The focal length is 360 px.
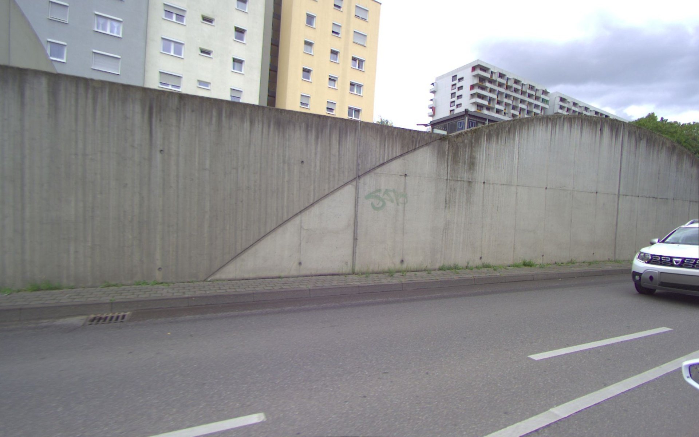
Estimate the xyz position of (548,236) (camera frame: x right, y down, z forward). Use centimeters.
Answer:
(599, 46, 1096)

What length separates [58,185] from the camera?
5560 mm

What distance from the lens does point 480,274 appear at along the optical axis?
839 centimetres

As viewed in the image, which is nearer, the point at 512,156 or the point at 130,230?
the point at 130,230

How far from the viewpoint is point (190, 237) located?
647 cm

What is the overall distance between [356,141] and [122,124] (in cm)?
436

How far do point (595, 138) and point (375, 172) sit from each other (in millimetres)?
8573

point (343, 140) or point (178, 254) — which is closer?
point (178, 254)

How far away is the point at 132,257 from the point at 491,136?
8782 millimetres

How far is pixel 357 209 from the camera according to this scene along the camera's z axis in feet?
26.0

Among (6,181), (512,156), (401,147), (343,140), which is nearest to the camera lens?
(6,181)

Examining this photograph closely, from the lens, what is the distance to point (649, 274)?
7.76 metres

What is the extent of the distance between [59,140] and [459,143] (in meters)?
8.14

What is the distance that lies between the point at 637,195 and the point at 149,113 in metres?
15.7

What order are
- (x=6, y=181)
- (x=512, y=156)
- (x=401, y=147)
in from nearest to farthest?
1. (x=6, y=181)
2. (x=401, y=147)
3. (x=512, y=156)

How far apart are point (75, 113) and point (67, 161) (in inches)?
29.0

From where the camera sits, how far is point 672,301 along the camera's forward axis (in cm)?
701

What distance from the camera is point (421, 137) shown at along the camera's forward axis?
8.61m

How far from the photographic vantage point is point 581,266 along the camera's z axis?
33.5ft

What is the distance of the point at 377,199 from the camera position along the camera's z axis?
320 inches

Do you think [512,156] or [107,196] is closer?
[107,196]

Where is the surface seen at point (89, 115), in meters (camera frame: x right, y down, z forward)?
(-4.17, -1.61, 5.69)

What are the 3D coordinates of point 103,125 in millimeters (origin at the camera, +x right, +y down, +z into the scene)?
(-4039, -1501, 5823)
